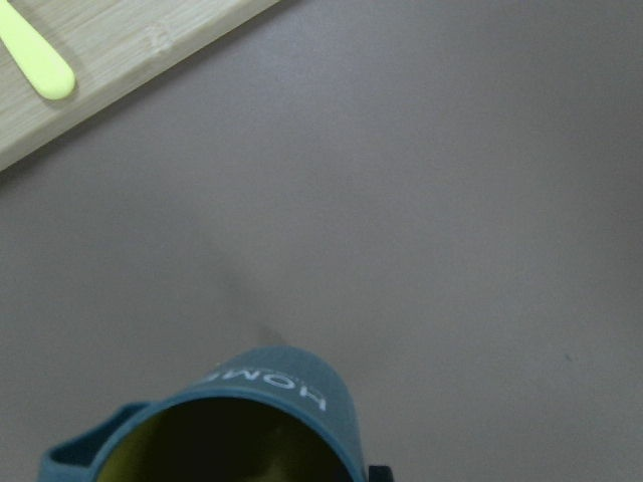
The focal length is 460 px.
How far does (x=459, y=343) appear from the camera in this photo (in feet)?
0.857

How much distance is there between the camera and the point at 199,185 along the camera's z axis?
272mm

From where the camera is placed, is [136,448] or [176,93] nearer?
[136,448]

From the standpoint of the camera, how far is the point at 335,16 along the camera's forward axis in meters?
0.281

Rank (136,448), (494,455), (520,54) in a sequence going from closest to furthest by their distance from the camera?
(136,448), (494,455), (520,54)

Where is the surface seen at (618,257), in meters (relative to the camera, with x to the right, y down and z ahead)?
(0.169, 0.010, 0.264)

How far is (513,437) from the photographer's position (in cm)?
25.6

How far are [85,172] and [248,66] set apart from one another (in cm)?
11.5

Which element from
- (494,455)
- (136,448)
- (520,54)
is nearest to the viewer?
(136,448)

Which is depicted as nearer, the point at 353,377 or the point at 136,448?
the point at 136,448

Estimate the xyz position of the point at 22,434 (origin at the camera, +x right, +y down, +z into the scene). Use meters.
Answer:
(-0.168, 0.109, 0.259)

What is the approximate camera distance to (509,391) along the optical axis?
0.258 meters

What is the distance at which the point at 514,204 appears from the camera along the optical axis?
26.8cm

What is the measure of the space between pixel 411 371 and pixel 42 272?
219 mm

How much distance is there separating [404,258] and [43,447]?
0.229 meters

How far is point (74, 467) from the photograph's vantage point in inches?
5.21

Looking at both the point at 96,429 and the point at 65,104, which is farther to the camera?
the point at 65,104

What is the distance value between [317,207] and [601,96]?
0.590 feet

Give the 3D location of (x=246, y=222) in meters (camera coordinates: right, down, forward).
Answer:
(-0.044, -0.010, 0.269)

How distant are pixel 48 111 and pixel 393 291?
0.219m

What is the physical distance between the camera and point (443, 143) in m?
0.272

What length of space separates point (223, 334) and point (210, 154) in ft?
0.346

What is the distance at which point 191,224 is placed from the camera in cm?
27.0
